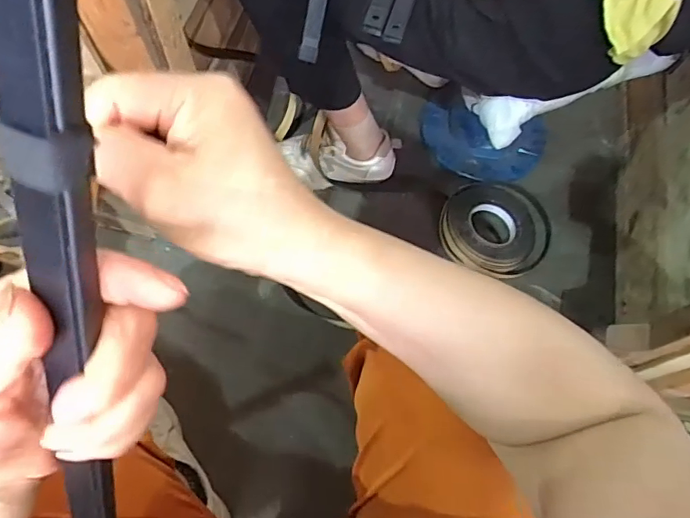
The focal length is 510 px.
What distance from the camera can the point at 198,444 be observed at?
0.704m

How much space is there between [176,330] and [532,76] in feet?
1.963

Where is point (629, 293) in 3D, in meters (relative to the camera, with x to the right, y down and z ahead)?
(0.435, 0.052, 0.775)

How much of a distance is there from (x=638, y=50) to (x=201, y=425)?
68.8 centimetres

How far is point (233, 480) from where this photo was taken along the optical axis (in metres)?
0.692

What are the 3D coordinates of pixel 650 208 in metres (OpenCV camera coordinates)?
(0.469, -0.077, 0.776)

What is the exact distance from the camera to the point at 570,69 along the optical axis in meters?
0.532

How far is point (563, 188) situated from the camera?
883 millimetres

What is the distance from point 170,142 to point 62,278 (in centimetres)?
6.7

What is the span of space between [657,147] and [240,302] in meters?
0.698

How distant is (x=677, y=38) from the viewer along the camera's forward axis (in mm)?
517

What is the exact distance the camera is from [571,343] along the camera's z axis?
26.1 cm

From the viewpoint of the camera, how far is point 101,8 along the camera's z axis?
42.3cm

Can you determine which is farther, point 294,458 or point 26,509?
point 294,458

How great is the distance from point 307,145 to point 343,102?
0.424 feet

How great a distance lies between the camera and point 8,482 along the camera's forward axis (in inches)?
8.32

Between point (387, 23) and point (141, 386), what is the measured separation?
42.3 centimetres

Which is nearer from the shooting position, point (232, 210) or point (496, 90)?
point (232, 210)

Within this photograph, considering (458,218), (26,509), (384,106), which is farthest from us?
(384,106)

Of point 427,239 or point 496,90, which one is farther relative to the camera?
point 427,239

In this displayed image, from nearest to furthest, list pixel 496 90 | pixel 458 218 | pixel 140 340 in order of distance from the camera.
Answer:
pixel 140 340 → pixel 496 90 → pixel 458 218

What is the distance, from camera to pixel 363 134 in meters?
0.797

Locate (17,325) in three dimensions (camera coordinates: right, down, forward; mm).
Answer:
(-100, 20, 154)
